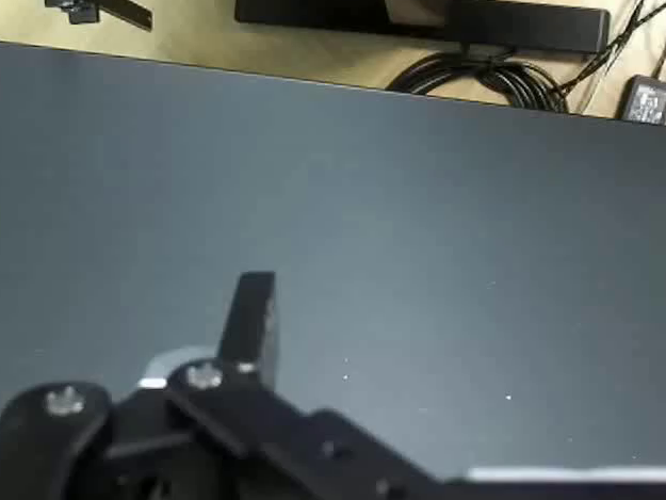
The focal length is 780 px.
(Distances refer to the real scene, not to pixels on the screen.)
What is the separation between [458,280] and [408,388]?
0.089m

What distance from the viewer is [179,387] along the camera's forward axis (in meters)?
0.113

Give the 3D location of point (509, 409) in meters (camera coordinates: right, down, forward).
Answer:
(0.130, 0.117, 0.578)

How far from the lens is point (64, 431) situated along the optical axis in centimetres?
10.2

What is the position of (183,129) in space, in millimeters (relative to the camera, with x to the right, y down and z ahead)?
(-109, -89, 572)

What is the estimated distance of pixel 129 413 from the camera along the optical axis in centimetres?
11.6

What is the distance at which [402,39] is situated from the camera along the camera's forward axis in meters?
1.328

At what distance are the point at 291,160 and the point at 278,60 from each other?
0.848 metres

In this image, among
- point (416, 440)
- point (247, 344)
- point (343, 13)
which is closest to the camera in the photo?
point (247, 344)

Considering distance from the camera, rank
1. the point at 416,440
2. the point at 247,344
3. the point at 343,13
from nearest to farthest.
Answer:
the point at 247,344 → the point at 416,440 → the point at 343,13

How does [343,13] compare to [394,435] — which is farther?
[343,13]

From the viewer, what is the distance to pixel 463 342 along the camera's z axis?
22.59 inches

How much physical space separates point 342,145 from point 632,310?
23.9cm

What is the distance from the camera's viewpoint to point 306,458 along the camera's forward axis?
91 mm

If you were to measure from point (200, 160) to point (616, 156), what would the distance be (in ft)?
0.976

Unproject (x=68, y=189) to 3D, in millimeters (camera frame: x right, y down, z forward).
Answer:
(-198, -46, 588)

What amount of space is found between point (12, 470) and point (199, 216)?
491 millimetres

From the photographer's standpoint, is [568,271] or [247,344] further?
[568,271]

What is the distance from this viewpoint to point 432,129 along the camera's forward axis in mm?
553

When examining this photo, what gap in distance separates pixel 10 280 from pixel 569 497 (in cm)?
57.9

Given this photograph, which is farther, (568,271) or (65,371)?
(65,371)

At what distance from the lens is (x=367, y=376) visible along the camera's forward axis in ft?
1.920

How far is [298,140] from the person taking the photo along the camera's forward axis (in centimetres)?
56.4
